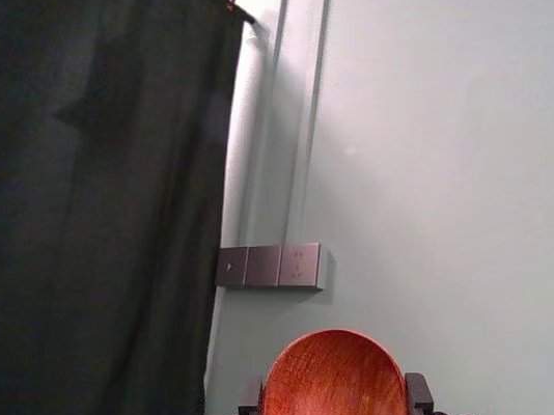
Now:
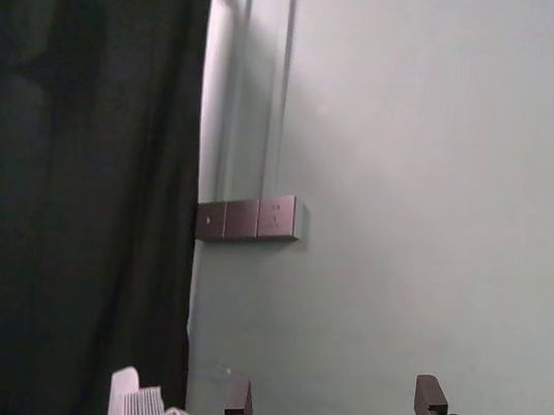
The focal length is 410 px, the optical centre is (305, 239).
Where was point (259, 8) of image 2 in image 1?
[288, 48]
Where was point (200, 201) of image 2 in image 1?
[222, 246]
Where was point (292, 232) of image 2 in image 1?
[315, 283]
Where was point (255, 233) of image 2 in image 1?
[276, 282]
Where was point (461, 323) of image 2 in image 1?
[506, 396]
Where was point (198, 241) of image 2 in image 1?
[219, 287]
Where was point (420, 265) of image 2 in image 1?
[457, 324]
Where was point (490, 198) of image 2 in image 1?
[538, 250]
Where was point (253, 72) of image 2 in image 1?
[280, 112]
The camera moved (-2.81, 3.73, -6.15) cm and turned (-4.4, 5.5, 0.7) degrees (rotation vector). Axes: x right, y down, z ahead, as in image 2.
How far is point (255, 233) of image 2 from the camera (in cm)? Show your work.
Match in image 1: (276, 282)
Lens distortion: small
Without the rotation = (276, 282) rotated by (4.4, -5.5, -0.7) degrees = (237, 251)
Shift in x = 237 - 255 = -18 px
Pixels from centre = 237 - 305 = -68 px
Depth = (focal length * move right - pixels from centre * move ahead) / shift = (410 * (-2.81) - (-68) * (-6.15)) / (-18) = (-1152.1 - 418.2) / (-18) = -1570.3 / (-18) = 87.2 cm
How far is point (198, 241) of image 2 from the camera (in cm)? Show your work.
Match in image 1: (219, 287)
Lens distortion: small
Without the rotation = (219, 287) rotated by (4.4, -5.5, -0.7) degrees = (178, 257)
Shift in x = 178 - 198 = -20 px
Pixels from centre = 178 - 305 = -127 px
Depth = (focal length * move right - pixels from centre * move ahead) / shift = (410 * (-2.81) - (-127) * (-6.15)) / (-20) = (-1152.1 - 781.05) / (-20) = -1933.15 / (-20) = 96.7 cm
